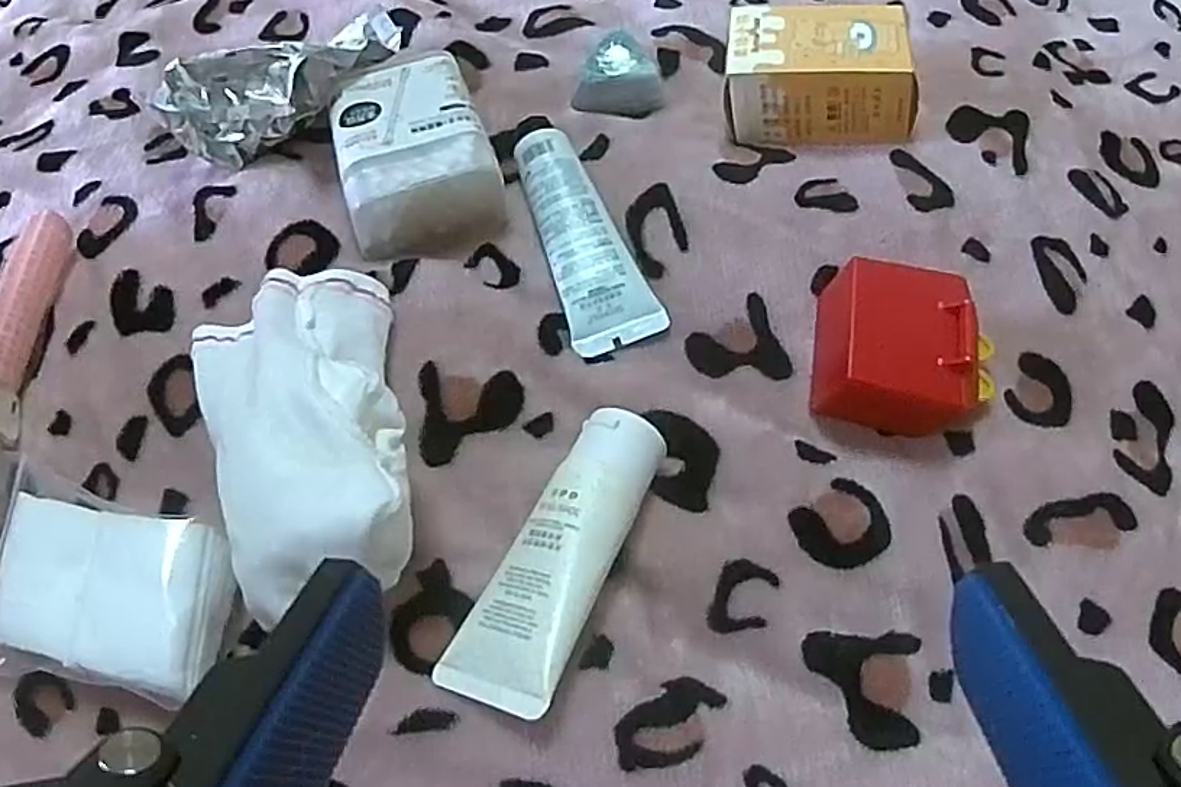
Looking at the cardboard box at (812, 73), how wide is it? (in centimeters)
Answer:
7.9
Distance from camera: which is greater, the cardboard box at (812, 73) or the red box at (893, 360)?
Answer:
cardboard box
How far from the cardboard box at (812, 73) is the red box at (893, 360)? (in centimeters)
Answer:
13.2
